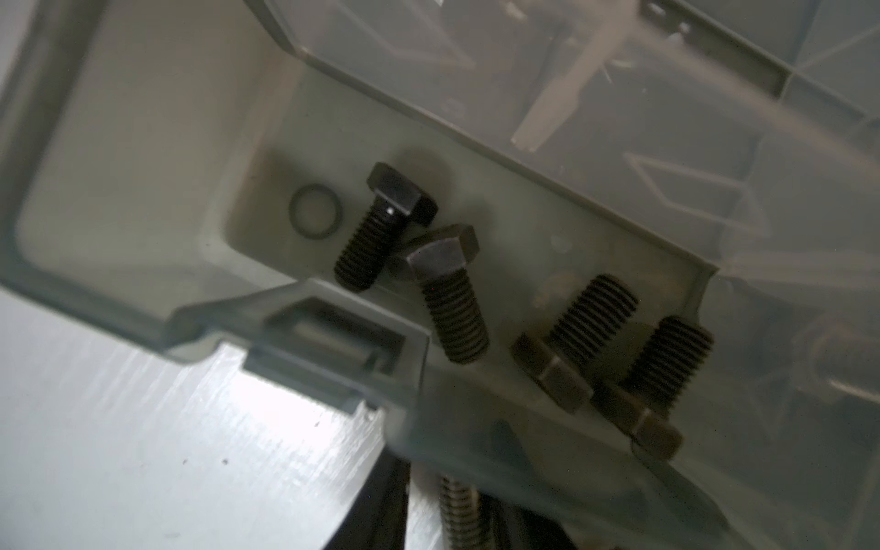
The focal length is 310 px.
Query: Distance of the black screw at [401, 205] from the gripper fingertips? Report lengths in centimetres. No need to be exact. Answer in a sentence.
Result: Measured from the fingertips, the black screw at [401, 205] is 7 cm away.
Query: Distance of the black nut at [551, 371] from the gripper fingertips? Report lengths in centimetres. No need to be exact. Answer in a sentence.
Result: Measured from the fingertips, the black nut at [551, 371] is 4 cm away.
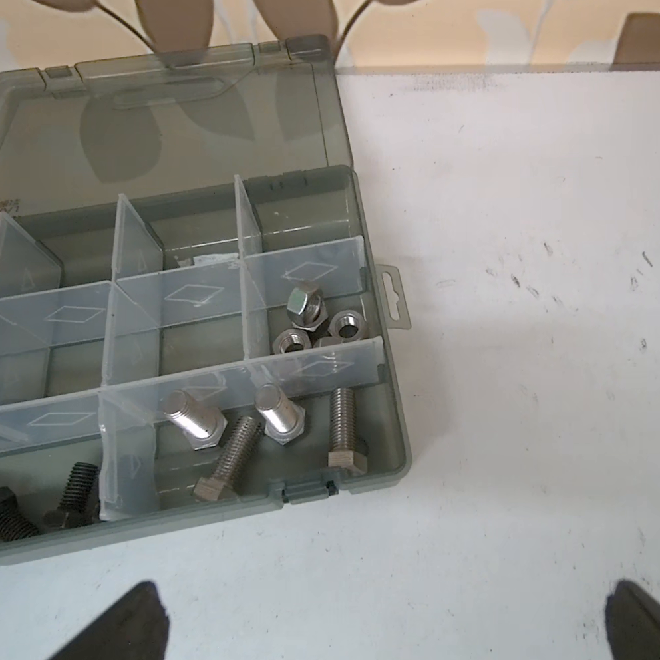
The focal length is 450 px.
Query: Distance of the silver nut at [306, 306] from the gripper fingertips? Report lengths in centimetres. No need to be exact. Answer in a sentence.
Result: Measured from the fingertips, the silver nut at [306, 306] is 21 cm away.
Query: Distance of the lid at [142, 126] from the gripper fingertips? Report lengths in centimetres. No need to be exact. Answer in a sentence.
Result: Measured from the fingertips, the lid at [142, 126] is 44 cm away.
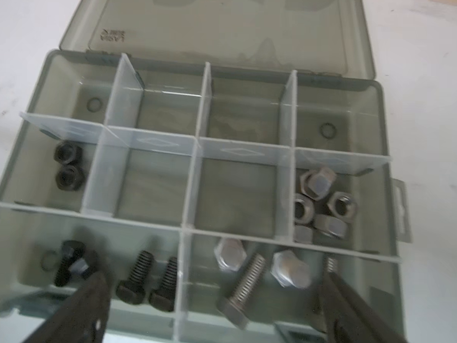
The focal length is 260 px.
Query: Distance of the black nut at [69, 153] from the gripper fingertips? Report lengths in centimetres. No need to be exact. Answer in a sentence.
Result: Measured from the fingertips, the black nut at [69, 153] is 21 cm away.
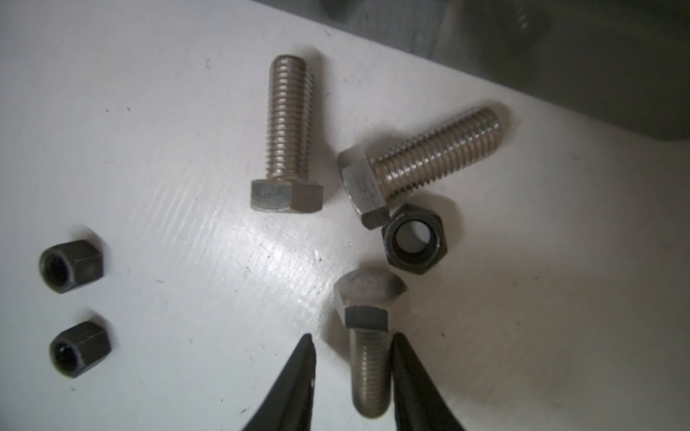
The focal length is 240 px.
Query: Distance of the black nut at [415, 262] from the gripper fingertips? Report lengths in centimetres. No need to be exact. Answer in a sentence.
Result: Measured from the fingertips, the black nut at [415, 262] is 4 cm away.
